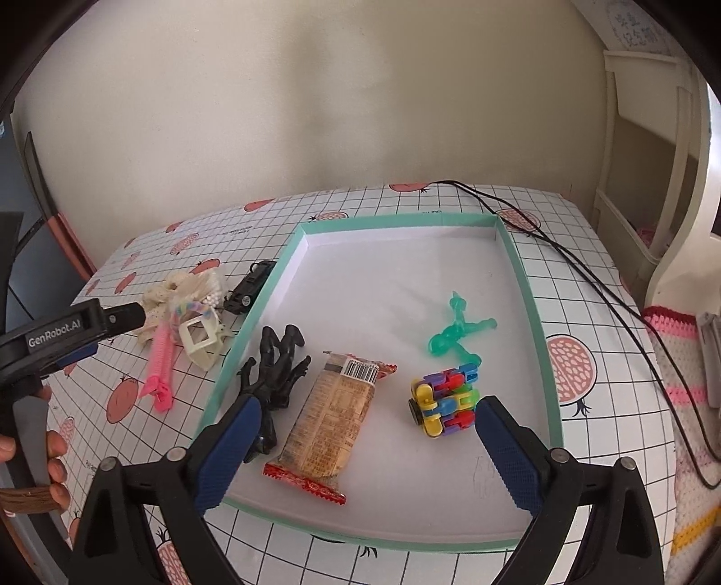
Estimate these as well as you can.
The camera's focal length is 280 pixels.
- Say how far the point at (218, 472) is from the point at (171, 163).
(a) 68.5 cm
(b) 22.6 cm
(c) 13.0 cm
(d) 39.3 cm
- (a)
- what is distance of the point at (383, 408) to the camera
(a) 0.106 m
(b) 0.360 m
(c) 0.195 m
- (c)
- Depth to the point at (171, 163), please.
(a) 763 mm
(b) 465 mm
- (b)
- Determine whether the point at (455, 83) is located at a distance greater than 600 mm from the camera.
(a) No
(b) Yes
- (a)
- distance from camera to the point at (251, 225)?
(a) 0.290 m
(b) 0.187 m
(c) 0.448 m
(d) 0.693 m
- (c)
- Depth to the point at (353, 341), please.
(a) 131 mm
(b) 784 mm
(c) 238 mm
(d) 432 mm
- (c)
